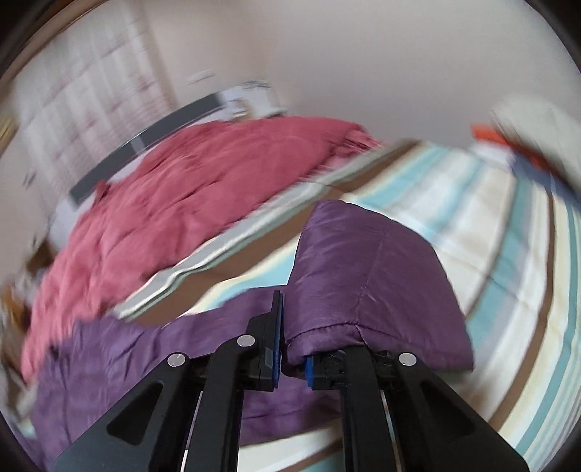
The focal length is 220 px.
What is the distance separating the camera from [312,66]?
1232 millimetres

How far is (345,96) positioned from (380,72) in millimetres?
382

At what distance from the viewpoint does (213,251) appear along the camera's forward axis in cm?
28.5

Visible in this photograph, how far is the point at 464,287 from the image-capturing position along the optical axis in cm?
14.6

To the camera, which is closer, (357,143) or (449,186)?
(449,186)

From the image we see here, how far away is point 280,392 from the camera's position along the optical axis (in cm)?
13.2

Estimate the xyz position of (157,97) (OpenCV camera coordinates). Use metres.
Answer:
(-1.232, -1.348, 1.438)

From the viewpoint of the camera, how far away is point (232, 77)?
5.632 feet

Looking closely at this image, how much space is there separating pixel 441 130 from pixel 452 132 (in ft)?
0.214

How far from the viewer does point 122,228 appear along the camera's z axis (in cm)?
48.7

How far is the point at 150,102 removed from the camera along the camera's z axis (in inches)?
55.96

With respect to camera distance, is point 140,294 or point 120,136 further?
point 120,136

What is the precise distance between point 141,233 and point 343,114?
4.690 ft

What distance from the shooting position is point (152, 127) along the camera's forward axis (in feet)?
5.012

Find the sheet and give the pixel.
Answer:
(490,225)

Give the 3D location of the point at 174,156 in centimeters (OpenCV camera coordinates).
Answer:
(-79.5, -59.2, 127.6)

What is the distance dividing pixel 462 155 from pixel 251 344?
41.5cm

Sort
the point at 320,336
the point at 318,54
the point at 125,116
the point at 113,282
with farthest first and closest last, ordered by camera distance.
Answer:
the point at 125,116
the point at 318,54
the point at 113,282
the point at 320,336
